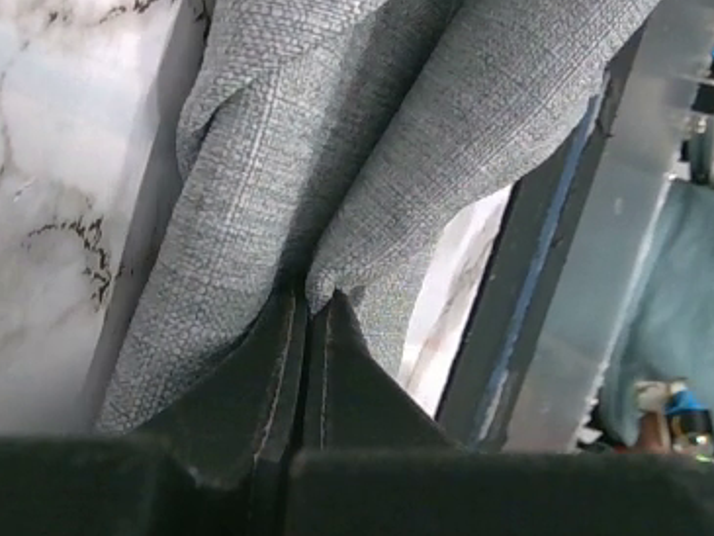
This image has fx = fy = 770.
depth reading for the surface at (x=223, y=51) (inches): 4.1
viewer distance to the surface at (x=585, y=12) (inches): 4.9
far object the surface at (x=705, y=355) vs the surface at (x=153, y=280): surface at (x=705, y=355)
sensor-to-surface at (x=521, y=102) distance (inches): 5.0
depth at the surface at (x=562, y=229) (inches): 15.0
the surface at (x=116, y=42) z distance from camera (inches): 3.8
distance between the surface at (x=153, y=280) and the surface at (x=116, y=42) (inches): 1.4
